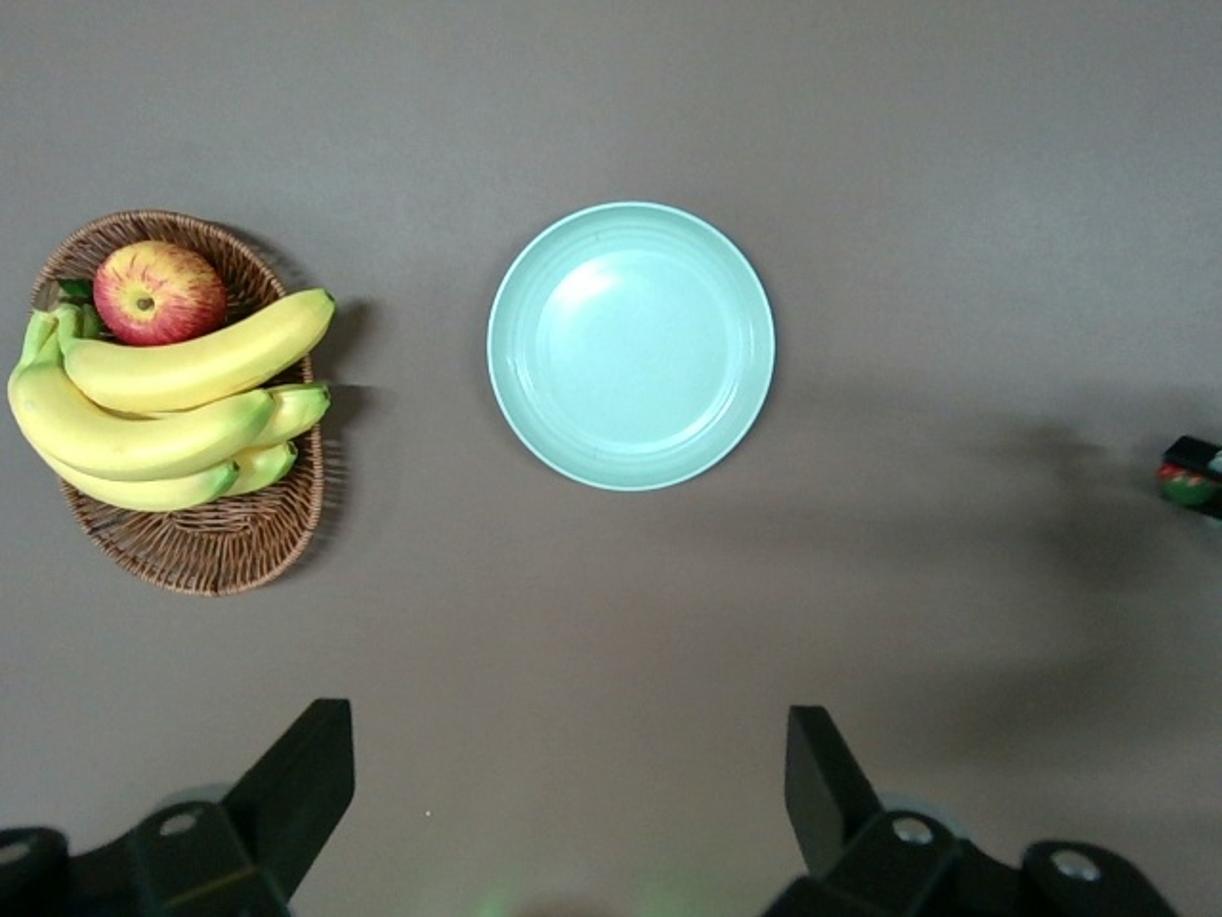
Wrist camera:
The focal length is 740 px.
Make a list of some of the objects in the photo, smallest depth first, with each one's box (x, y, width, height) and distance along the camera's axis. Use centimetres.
- yellow banana: [8, 313, 265, 168], 46.1 cm
- red apple: [94, 241, 133, 105], 46.7 cm
- yellow banana: [59, 288, 277, 125], 46.9 cm
- yellow banana: [40, 453, 199, 59], 48.8 cm
- yellow banana: [120, 382, 210, 67], 49.3 cm
- yellow banana: [223, 441, 75, 56], 51.1 cm
- turquoise plate: [487, 203, 288, 288], 53.2 cm
- brown wicker basket: [34, 210, 291, 386], 57.2 cm

